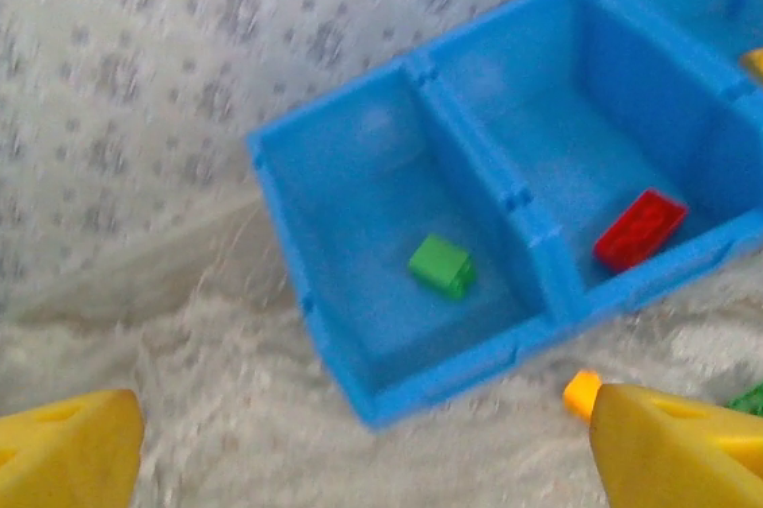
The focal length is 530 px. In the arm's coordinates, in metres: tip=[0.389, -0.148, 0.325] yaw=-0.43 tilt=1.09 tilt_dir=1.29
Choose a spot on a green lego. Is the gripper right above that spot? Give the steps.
Green lego: pixel (440, 264)
Going straight down, the gripper lands: below the image
Offset right in the image ≈ -0.013 m
Offset up in the image ≈ 0.185 m
Image right, in the arm's axes = (cos(yaw), sin(yaw)) = (cos(-0.43), sin(-0.43)) = (0.909, -0.417)
Image up, in the arm's axes = (-sin(yaw), cos(yaw)) = (0.417, 0.909)
Move = offset right × image right + offset up × image up = -0.013 × (0.909, -0.417) + 0.185 × (0.417, 0.909) = (0.065, 0.174) m
Target = tip + move = (0.389, -0.148) + (0.065, 0.174) = (0.454, 0.026) m
Distance to move = √(0.065² + 0.174²) = 0.186 m
Lined up (within 0.02 m)? 0.186 ≥ 0.02, so no
